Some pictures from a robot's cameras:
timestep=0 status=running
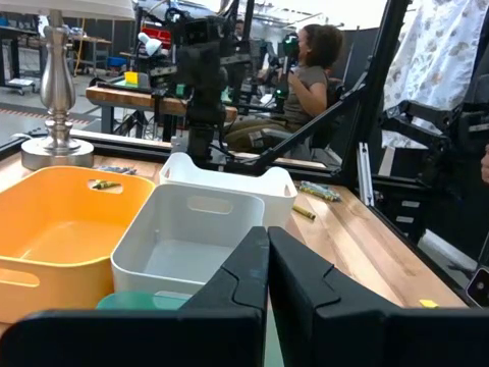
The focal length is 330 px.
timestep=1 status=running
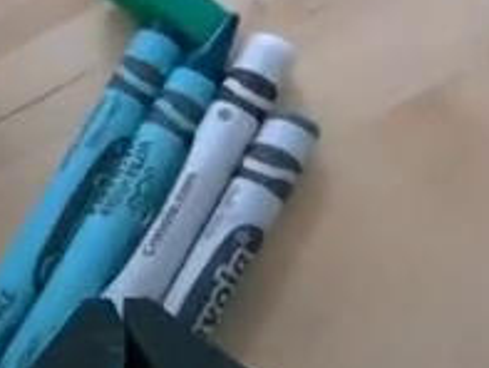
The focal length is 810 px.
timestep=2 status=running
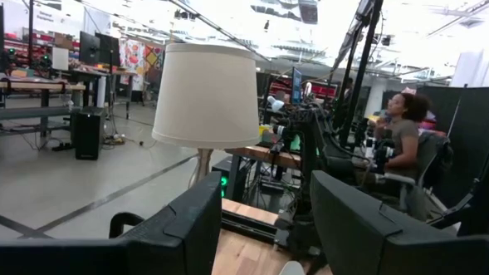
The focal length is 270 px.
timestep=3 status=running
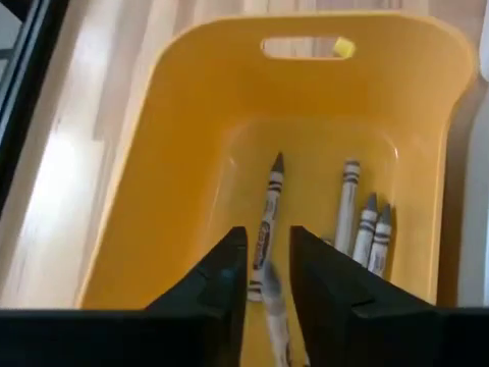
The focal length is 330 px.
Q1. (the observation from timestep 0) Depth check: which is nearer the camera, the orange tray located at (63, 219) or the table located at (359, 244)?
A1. orange tray

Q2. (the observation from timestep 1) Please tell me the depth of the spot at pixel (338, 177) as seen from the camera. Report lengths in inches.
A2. 5.0

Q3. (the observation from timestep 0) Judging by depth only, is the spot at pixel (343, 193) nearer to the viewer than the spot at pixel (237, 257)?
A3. Nope

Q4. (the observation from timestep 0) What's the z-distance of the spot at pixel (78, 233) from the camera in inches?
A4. 16.6

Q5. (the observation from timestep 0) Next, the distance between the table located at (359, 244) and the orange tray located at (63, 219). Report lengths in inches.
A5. 17.3

